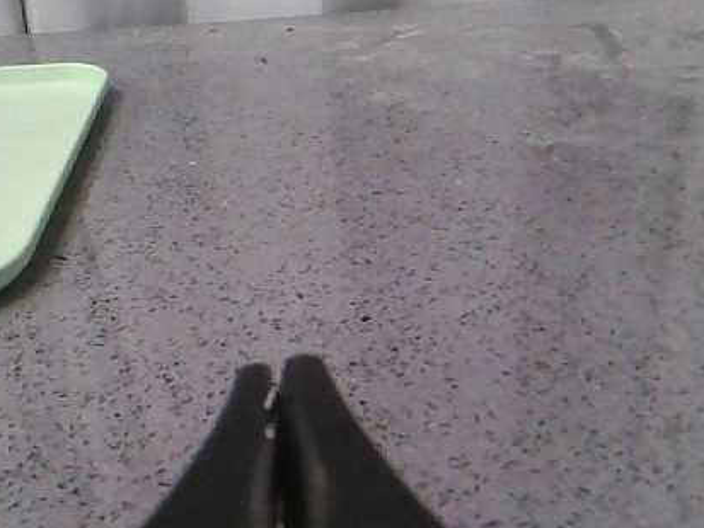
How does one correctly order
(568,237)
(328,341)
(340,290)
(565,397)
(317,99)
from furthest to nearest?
(317,99), (568,237), (340,290), (328,341), (565,397)

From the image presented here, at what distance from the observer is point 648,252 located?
317 millimetres

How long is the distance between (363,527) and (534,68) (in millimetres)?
461

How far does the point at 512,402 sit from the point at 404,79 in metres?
0.289

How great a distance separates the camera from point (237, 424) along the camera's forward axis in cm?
9.4

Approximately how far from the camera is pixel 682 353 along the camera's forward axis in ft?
0.873

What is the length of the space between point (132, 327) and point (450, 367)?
4.13 inches

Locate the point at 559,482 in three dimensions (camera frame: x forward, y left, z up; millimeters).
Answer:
(222, -51, -54)

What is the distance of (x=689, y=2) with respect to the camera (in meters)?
0.614

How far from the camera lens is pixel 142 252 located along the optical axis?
322mm

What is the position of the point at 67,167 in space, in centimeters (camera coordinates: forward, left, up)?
(36.7, 12.8, 4.3)

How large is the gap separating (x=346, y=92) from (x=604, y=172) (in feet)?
0.529

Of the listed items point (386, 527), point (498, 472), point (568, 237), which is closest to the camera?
point (386, 527)

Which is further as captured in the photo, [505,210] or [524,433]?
[505,210]

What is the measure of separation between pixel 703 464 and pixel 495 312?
0.258 ft

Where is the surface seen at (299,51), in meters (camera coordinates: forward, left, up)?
(0.552, 0.035, 0.142)

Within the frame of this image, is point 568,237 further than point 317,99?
No

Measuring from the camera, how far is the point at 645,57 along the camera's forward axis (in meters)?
0.515

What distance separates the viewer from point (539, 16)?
0.605 metres

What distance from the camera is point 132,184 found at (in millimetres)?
377

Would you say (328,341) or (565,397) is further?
(328,341)

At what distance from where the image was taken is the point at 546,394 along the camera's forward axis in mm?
250

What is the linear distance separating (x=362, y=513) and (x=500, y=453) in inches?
6.23
